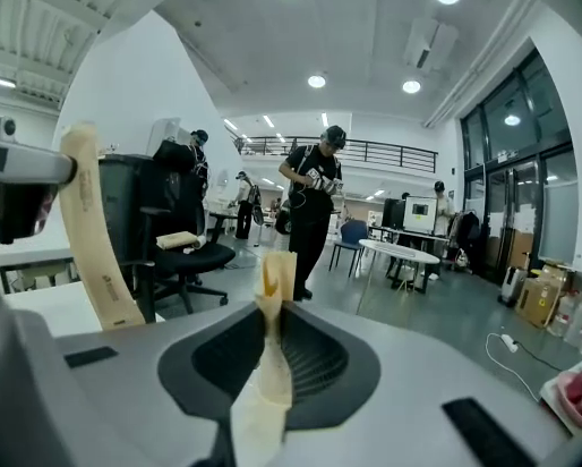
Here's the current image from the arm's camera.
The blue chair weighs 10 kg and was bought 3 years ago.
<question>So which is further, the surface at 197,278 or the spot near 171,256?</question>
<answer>the surface at 197,278</answer>
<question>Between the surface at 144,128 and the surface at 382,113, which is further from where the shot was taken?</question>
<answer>the surface at 382,113</answer>
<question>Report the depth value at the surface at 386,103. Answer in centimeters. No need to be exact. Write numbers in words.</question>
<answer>four hundred forty-eight centimetres</answer>
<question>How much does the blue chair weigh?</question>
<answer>10 kg</answer>
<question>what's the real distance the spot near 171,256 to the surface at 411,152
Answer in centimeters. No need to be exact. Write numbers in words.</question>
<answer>six hundred seventy-five centimetres</answer>
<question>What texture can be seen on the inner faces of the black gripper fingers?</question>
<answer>They have a pattern of ridges.</answer>
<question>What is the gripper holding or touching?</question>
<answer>It is holding a crumpled, tan item that looks like paper or thin packaging.</answer>
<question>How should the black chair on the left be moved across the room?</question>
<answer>Push it gently by its backrest so that it rolls, and watch for people nearby.</answer>
